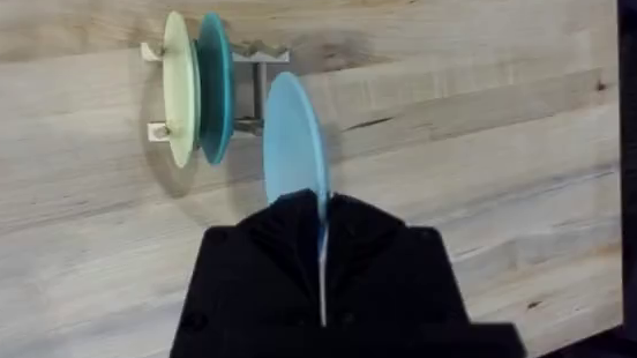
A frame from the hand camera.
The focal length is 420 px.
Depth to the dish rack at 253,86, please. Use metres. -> about 0.393 metres
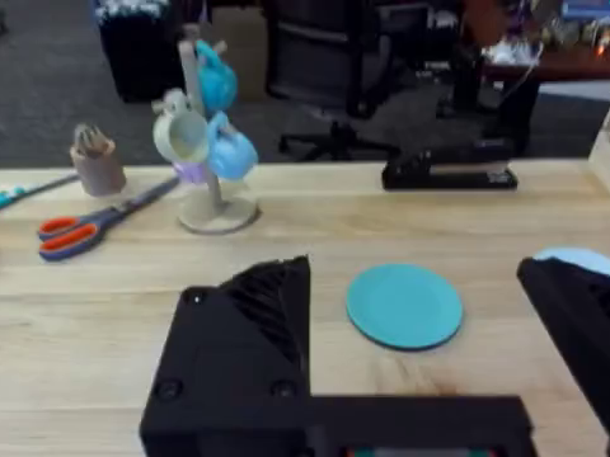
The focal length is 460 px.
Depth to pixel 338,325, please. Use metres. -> about 0.452 metres
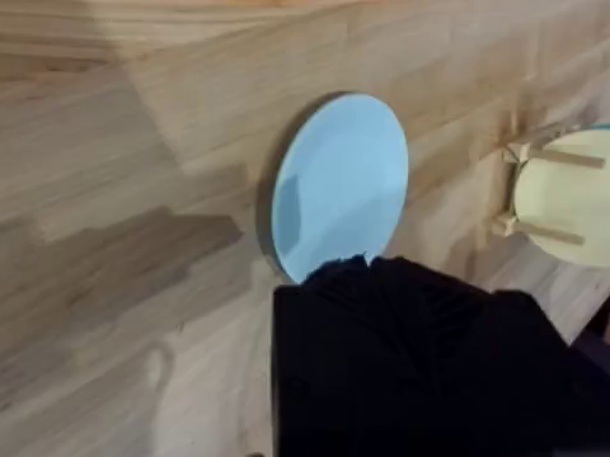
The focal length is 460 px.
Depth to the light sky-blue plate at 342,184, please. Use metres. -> about 0.270 metres
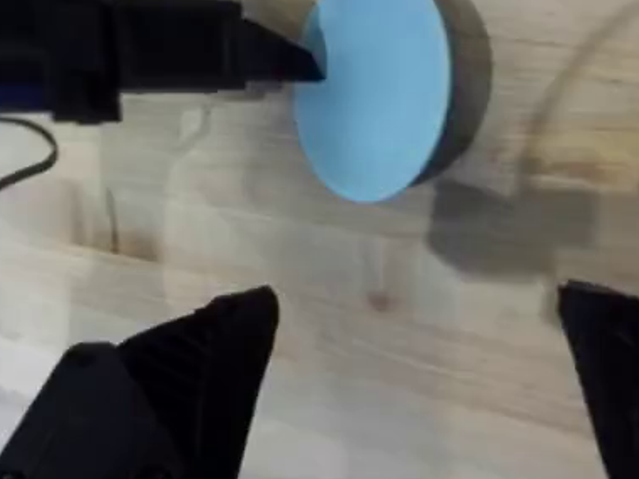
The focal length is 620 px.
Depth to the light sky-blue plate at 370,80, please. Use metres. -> about 0.315 metres
